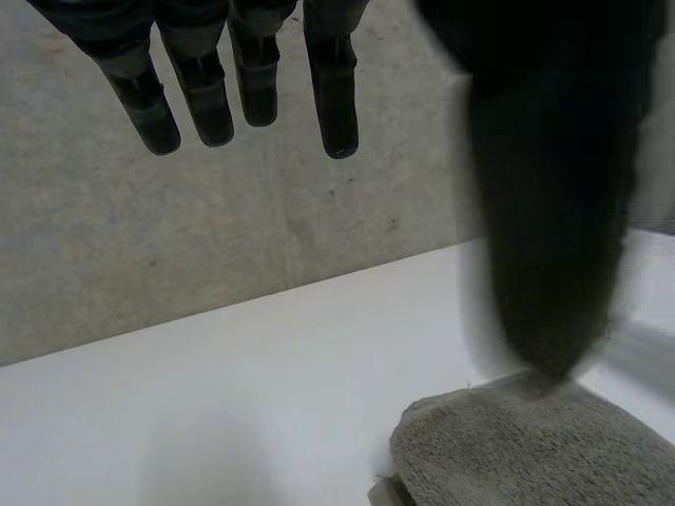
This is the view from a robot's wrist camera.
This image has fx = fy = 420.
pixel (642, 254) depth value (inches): 26.0
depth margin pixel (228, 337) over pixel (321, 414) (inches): 6.6
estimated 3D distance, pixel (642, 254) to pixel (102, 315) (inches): 33.6
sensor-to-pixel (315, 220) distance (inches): 28.3
